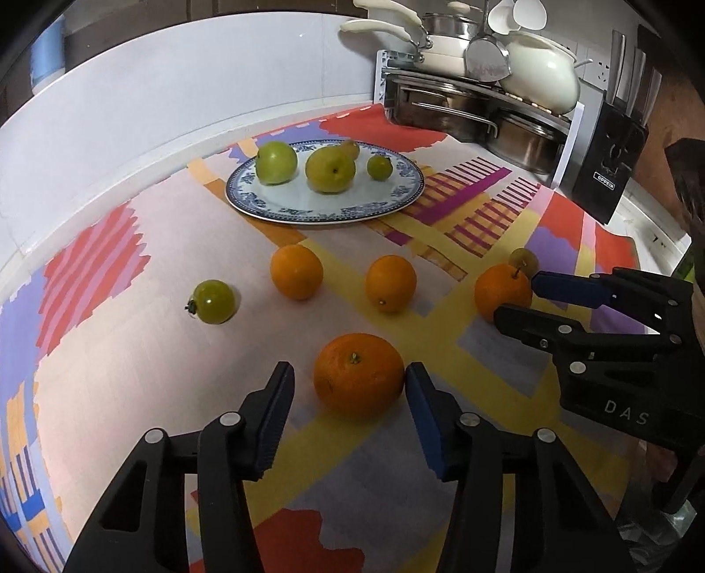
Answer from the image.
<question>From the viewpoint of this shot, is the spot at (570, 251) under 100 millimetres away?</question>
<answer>No</answer>
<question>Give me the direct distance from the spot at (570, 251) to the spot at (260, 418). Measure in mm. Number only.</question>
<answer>324</answer>
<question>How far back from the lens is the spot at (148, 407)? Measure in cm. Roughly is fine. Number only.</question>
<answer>12</answer>
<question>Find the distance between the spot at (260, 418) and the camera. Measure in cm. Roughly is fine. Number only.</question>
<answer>8</answer>
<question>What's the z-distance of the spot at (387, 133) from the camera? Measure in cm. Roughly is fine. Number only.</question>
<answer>42</answer>
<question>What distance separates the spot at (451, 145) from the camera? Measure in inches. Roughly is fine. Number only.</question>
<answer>16</answer>
